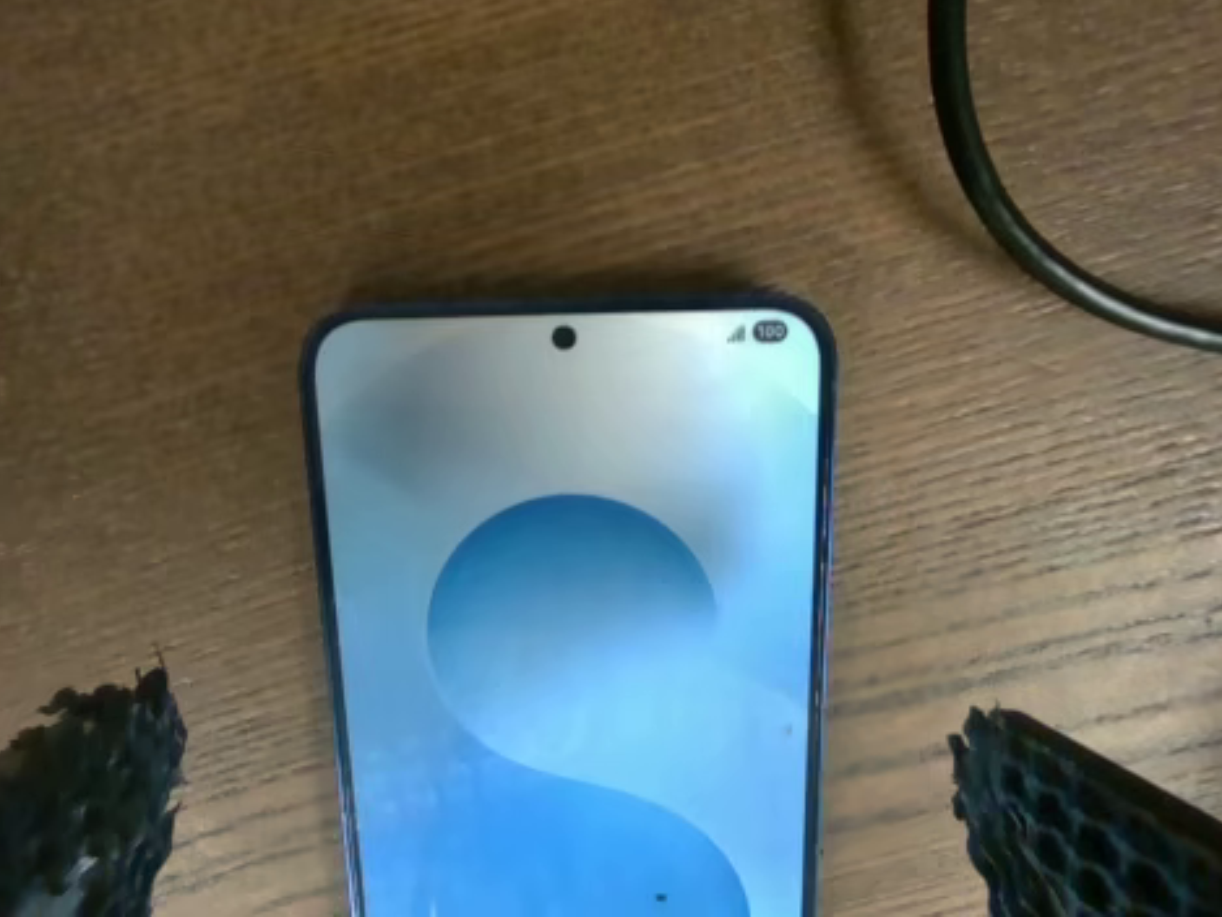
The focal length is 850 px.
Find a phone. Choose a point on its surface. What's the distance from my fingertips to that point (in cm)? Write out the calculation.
Where the fingertips would meet: at (577, 749), depth ≈ 9.5 cm
Phone: at (569, 451), depth ≈ 12.7 cm
Ahead = object depth - fingertip depth = 12.7 - 9.5 = 3.2 cm
Right of the fingertips ≈ -0.1 cm
Down from the fingertips ≈ -3.3 cm
Distance = √(ahead² + right² + down²) = √(3.2² + (-0.1)² + (-3.3)²) = 4.6 cm
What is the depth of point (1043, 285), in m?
0.129
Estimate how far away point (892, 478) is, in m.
0.136
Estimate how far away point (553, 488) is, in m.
0.128
